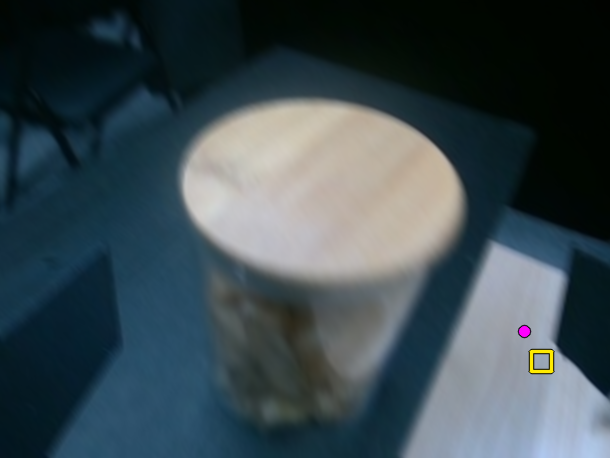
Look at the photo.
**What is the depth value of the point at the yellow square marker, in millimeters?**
~458 mm

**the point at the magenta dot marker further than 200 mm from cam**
yes

